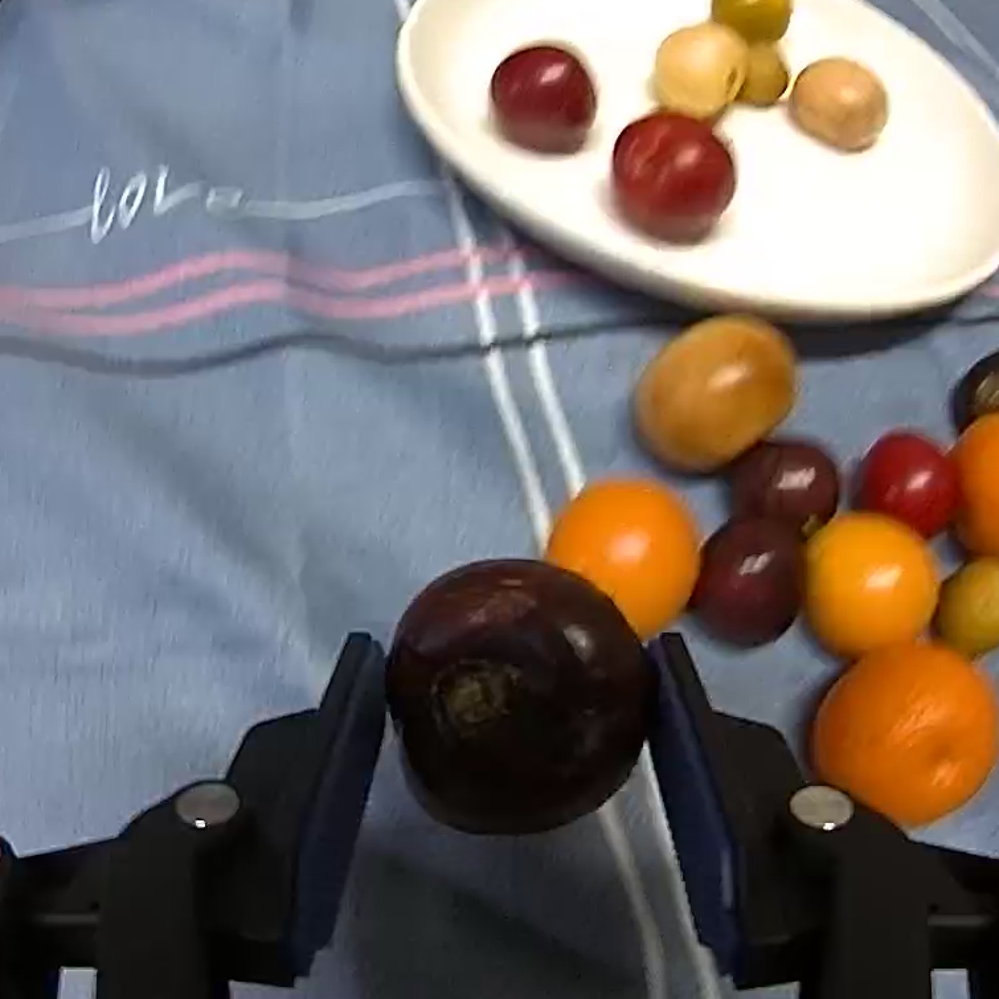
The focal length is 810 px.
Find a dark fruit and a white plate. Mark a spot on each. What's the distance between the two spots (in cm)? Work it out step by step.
Dark fruit: pixel (514, 671), depth ~ 10.8 cm
White plate: pixel (889, 229), depth ~ 28.3 cm
Offset across the image ~ 18.6 cm
Depth offset = 28.3 - 10.8 = 17.5 cm
Straight-line distance = sqrt(offset across the image**2 + depth offset**2) = sqrt(18.6**2 + 17.5**2) = 25.5 cm
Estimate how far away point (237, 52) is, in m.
0.319
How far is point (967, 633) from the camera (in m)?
0.192
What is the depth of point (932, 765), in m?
0.152
